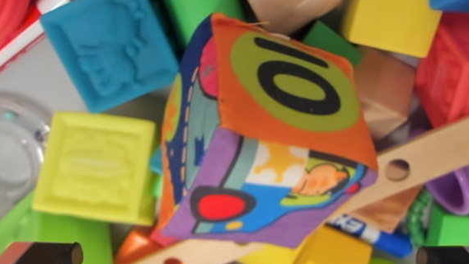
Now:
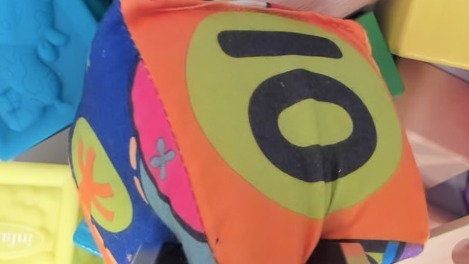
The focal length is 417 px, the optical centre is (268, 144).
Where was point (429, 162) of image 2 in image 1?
[375, 118]
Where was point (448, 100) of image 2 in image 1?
[392, 75]
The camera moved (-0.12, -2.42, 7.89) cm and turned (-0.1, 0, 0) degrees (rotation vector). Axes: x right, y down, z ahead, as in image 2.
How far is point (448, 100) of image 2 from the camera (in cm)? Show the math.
In image 1: (392, 75)
Lens distortion: small
Corrected for the turn = (392, 75) rotated by (0.1, 0, 0) degrees = (392, 74)
Shift in x = 392 - 448 = -56 px
Pixels from centre = 392 - 268 = 124 px
Depth = (focal length * move right - pixels from centre * move ahead) / shift = (417 * (-0.12) - 124 * 7.89) / (-56) = (-50.04 - 978.36) / (-56) = -1028.4 / (-56) = 18.4 cm
